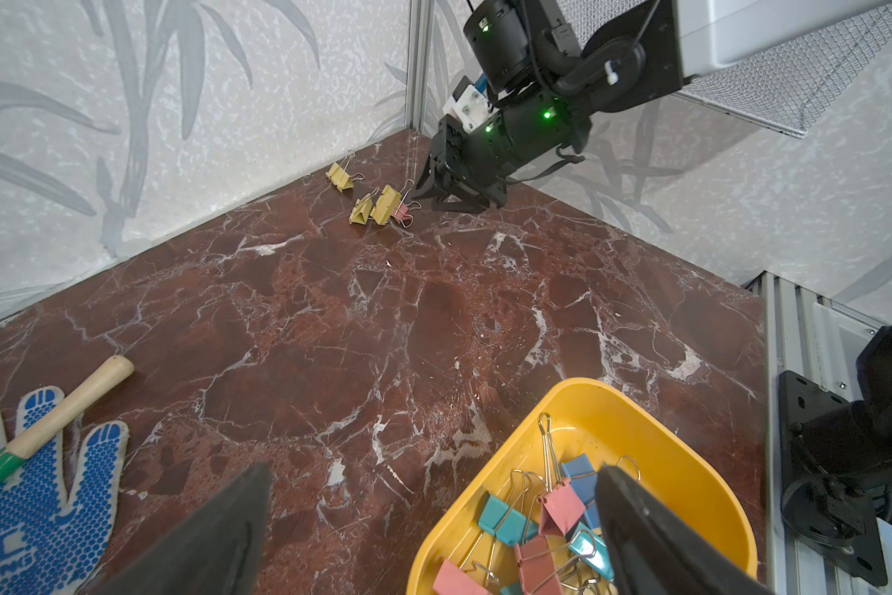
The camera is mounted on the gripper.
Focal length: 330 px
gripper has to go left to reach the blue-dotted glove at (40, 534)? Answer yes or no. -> Yes
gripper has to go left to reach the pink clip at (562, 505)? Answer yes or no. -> No
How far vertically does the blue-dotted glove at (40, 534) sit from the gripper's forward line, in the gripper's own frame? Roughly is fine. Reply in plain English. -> Estimate: 16 cm down.
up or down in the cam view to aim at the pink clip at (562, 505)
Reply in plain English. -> Needs to go down.
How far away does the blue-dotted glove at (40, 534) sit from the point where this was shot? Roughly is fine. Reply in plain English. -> 24 cm.
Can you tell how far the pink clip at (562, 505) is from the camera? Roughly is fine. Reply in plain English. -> The depth is 26 cm.
